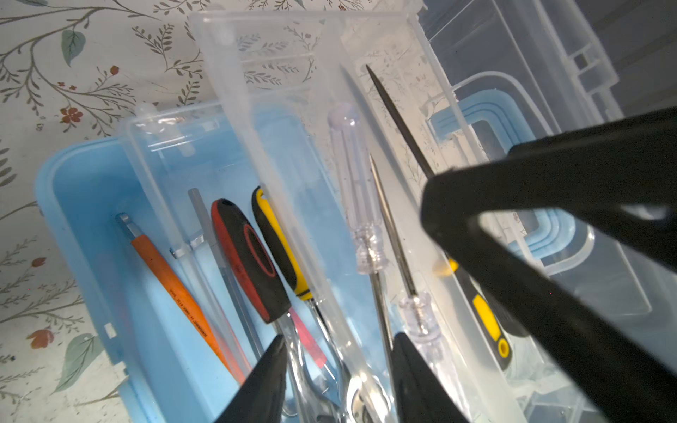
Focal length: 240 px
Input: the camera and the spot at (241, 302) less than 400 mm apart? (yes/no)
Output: Yes.
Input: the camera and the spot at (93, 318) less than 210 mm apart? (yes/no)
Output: Yes.
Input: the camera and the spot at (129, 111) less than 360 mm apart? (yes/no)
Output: Yes.
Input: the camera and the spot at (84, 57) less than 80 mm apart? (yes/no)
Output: No.
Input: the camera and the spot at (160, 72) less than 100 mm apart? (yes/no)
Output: No.
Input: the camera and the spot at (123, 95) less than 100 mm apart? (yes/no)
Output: No.
